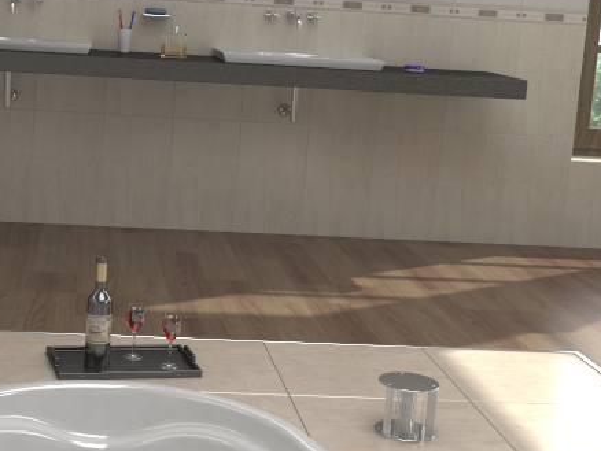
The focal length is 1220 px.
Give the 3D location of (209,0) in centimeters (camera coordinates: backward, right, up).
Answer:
(-523, -39, 97)

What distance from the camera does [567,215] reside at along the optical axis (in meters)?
5.70

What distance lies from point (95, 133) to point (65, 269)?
0.95 metres

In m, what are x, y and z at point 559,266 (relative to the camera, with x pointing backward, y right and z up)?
(-5.28, 1.08, -0.17)

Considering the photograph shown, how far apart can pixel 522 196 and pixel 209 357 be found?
2480 mm

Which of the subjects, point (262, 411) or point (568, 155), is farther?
point (568, 155)

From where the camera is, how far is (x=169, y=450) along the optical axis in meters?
3.15

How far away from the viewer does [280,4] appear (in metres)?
5.29

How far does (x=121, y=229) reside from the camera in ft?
17.4

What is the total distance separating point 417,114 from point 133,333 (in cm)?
240

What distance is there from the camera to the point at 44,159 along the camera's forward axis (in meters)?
5.24

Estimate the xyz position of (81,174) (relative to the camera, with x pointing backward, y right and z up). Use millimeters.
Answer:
(-5280, -961, 222)

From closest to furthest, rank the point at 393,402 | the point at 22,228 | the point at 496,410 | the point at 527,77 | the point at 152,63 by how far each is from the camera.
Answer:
the point at 393,402 < the point at 496,410 < the point at 152,63 < the point at 22,228 < the point at 527,77

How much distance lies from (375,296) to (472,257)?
3.22 feet

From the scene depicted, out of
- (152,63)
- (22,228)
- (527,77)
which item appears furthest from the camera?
(527,77)

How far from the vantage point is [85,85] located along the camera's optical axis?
5207 millimetres

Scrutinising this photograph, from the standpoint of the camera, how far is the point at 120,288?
14.0 ft

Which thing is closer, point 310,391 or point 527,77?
point 310,391

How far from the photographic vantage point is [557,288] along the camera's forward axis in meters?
4.87

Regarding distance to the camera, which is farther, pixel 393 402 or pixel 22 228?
pixel 22 228

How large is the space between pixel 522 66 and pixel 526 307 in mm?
1437

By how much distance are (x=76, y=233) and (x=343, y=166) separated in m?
1.23

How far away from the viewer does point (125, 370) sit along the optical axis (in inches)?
132
